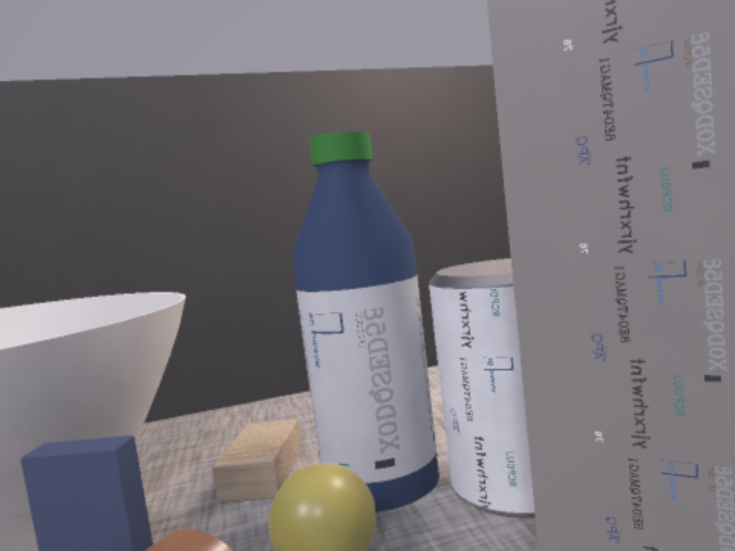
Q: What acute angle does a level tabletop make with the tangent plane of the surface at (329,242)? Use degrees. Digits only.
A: 64
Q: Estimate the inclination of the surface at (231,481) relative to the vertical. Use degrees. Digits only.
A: 0
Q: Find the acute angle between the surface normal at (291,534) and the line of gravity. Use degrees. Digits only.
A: 75
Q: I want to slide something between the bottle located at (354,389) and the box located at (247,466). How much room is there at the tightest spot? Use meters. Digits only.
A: 0.023
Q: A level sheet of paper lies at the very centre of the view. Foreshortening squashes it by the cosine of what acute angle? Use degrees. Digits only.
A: 84
